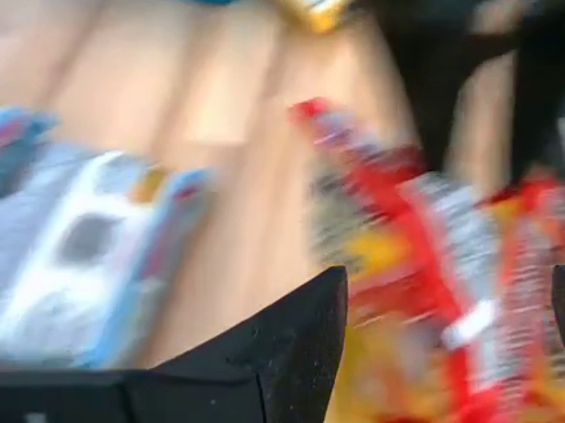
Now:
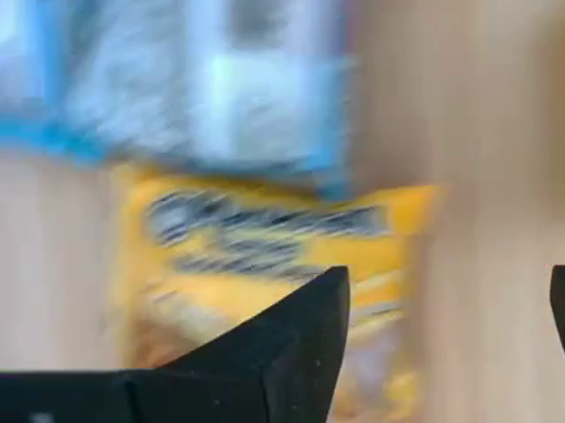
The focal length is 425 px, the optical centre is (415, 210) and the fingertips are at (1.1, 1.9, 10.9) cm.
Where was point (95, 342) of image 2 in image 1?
out of view
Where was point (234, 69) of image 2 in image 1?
[47, 279]
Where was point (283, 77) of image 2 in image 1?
[86, 288]
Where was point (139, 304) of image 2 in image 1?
out of view
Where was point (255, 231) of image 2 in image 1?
out of view
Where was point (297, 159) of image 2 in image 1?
[77, 354]
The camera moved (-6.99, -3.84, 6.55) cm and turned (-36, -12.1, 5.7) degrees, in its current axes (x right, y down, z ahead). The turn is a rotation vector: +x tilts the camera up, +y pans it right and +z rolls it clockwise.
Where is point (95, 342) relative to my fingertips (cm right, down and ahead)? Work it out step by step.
Same point in image 1: out of view, so can't triangulate
Depth ≈ 21.1 cm
Right of the camera ≈ -16.1 cm
Down from the camera ≈ 6.7 cm
Offset = (right, down, depth) − fingertips = (-16.1, 6.7, 21.1) − (1.1, 1.9, 10.9) = (-17.2, 4.8, 10.2) cm
Is that point where the fingertips would close? no
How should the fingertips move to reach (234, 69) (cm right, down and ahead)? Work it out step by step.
Same point in image 1: (47, 279)
Lens distortion: small
With the camera's turn undone = (47, 279) rotated by (36, 12.1, -5.7) degrees = (158, 37)
Parallax in x = 158 − 234 = -76 px
Pixels from centre = 158 − 415 = -257 px
Depth = (focal length × move right − pixels from centre × move ahead) / parallax = (425 × (-6.99) − (-257) × 6.55) / (-76) = (-2970.75 − (-1683.35)) / (-76) = -1287.4 / (-76) = 16.9 cm
Right of the camera = (x − centre x) × depth / focal length = (234 − 415) × 16.9 / 425 = -7.2 cm
Down from the camera = (y − centre y) × depth / focal length = (69 − 210) × 16.9 / 425 = -5.6 cm
Offset = (right, down, depth) − fingertips = (-7.2, -5.6, 16.9) − (1.1, 1.9, 10.9) = (-8.3, -7.5, 6.0) cm
Is that point where the fingertips would close? no
